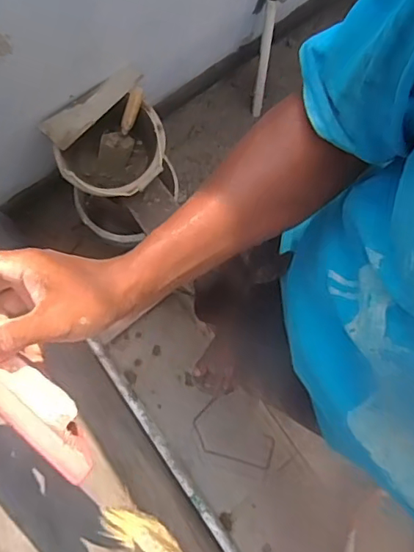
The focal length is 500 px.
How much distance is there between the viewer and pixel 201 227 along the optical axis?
0.400m

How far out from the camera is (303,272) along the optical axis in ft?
1.711

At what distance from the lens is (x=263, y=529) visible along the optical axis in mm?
1751

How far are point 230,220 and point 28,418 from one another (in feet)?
0.651

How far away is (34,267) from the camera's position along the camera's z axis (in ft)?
1.219

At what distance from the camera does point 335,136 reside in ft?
1.234

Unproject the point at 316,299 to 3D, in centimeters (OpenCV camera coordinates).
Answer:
(9.2, 0.9, 49.4)

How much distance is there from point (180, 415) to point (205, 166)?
31.80 inches

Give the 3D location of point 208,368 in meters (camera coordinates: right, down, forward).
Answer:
(-0.011, 0.193, 1.360)

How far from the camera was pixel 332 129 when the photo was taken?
0.373 meters

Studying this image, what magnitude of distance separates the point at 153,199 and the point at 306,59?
3.412ft

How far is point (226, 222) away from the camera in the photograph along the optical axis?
0.404 meters

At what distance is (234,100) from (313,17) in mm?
404

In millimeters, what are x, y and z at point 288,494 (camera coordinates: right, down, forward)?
(211, 584, 1800)

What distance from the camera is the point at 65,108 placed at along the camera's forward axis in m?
1.165

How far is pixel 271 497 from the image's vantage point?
177.8 cm
